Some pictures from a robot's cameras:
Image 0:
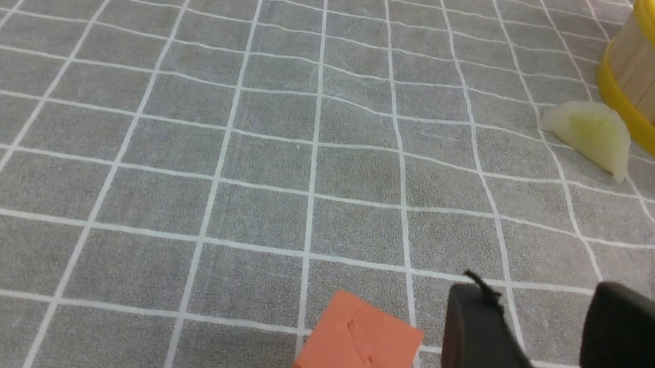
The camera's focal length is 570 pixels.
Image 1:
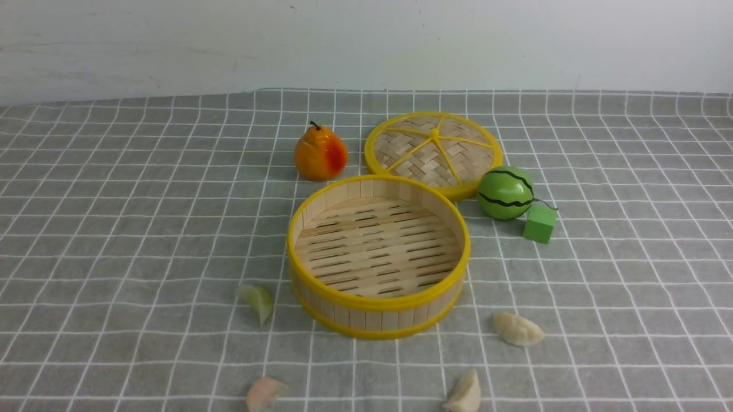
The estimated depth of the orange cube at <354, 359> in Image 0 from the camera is 19 cm.
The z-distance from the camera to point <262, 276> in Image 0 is 25 cm.
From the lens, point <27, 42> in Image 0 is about 33 cm away.
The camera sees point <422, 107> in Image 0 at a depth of 36 cm.
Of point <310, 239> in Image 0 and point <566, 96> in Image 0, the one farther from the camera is point <566, 96> in Image 0.
